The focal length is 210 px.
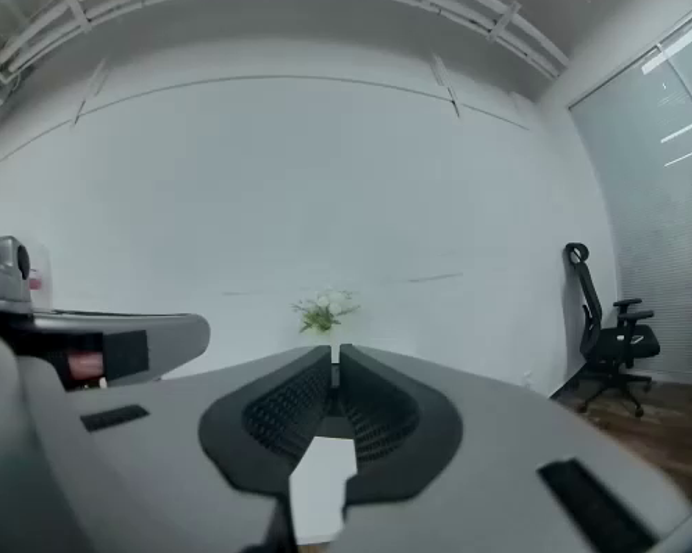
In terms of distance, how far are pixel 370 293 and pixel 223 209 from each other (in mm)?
634

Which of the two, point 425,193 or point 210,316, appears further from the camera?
point 425,193

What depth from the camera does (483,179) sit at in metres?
0.961

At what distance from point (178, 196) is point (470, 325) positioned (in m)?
1.355

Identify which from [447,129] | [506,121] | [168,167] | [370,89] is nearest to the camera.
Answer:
[168,167]

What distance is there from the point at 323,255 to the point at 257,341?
38.8 centimetres

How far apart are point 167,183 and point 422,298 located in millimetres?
1140

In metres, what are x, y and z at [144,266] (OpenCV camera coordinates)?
(-0.754, -0.010, 0.598)

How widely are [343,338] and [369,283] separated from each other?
0.742ft

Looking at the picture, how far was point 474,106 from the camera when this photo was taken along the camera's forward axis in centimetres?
100.9

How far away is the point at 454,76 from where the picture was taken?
1.002 m

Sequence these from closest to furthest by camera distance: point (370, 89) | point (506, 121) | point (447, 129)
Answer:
point (370, 89) < point (447, 129) < point (506, 121)

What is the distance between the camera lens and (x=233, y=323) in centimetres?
67.8

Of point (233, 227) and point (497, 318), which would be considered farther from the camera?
point (497, 318)

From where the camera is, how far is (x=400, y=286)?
32.33 inches

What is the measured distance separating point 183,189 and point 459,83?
5.919ft

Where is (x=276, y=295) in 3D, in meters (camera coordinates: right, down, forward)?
(-0.242, 0.072, 0.715)

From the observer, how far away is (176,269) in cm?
63.1

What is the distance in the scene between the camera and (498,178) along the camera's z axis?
0.994m

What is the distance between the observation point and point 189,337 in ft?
0.338

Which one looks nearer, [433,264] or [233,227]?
[233,227]

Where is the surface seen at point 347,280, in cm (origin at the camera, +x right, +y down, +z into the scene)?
(0.5, 1.6, 77.4)

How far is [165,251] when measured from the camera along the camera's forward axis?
620 mm
